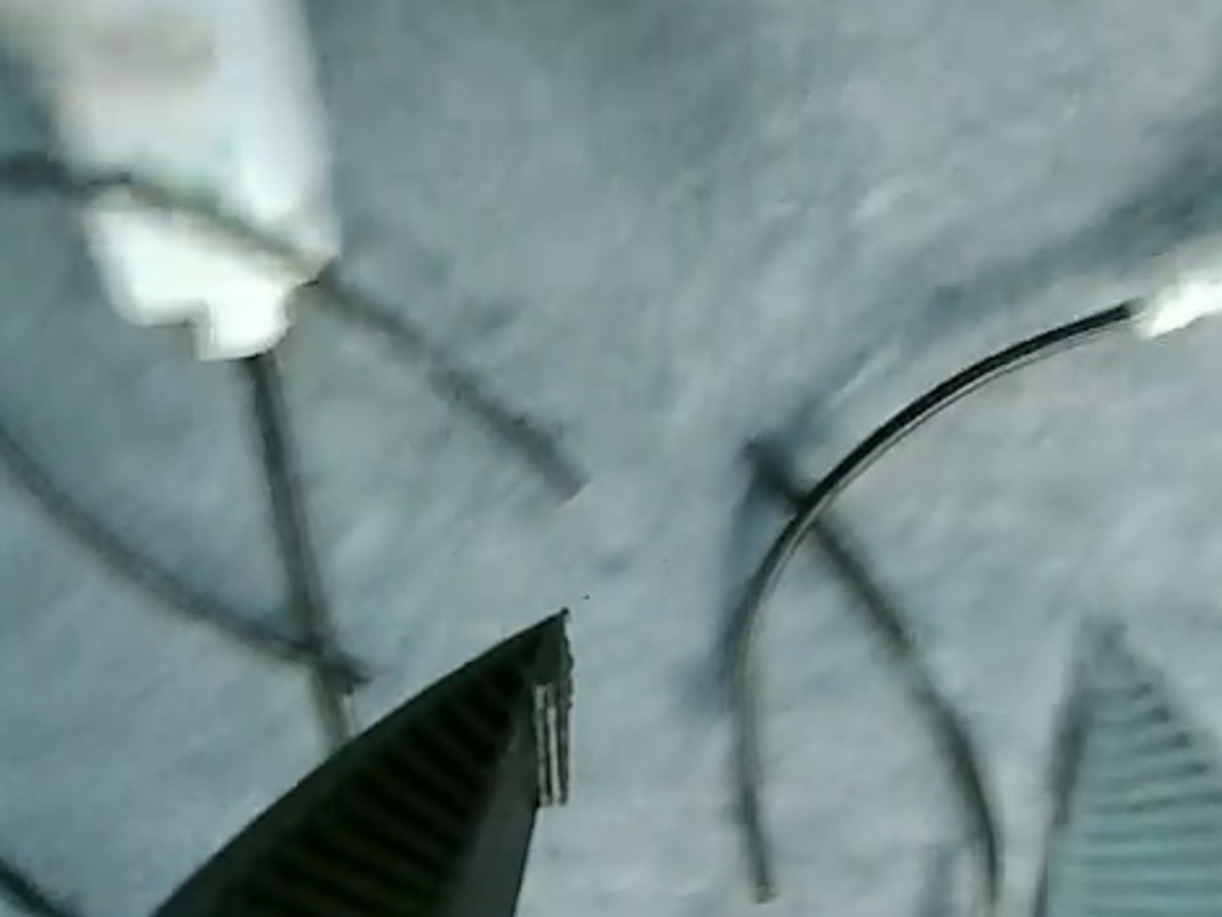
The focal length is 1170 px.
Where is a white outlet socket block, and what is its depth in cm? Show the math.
Location: (165, 40)
Edges: (70, 161), (304, 15)
Span in pixels = sqrt((304 - 70)^2 + (161 - 15)^2) = 276 px
Physical span ≈ 5.0 cm
Depth = focal length * physical span / span in pixels = 1170 * 5.0 / 276 = 21.2 cm
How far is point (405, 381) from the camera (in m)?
0.209
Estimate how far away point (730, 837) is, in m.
0.222
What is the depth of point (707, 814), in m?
0.222
